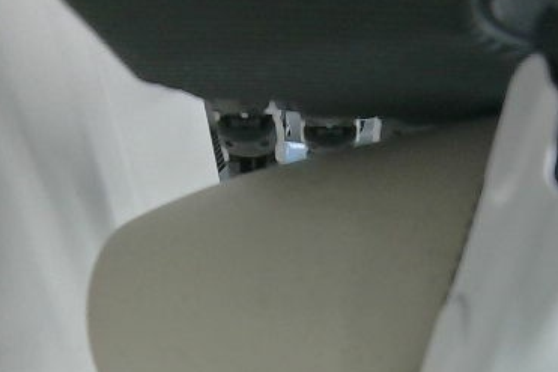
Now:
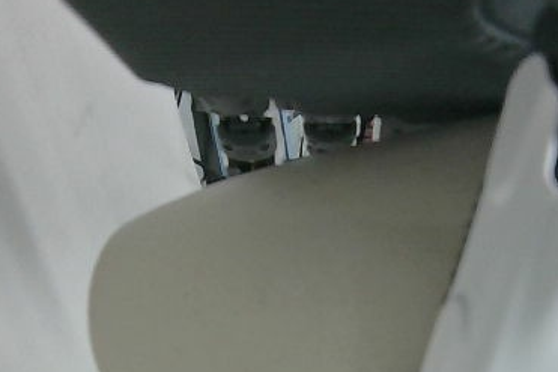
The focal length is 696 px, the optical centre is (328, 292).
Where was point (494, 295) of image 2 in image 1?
moved
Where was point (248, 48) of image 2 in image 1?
on the gripper
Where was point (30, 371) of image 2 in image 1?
out of view
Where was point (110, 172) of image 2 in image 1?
out of view
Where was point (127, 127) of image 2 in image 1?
out of view
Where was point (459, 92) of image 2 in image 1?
on the gripper
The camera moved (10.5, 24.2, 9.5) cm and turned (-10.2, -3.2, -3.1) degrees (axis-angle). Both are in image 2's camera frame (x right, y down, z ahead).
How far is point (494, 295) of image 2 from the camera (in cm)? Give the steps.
In image 1: it moved, so can't triangulate
Depth ≈ 10.0 cm
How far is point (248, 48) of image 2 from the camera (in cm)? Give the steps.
In image 1: it moves with the camera, so can't triangulate
Depth ≈ 10.5 cm
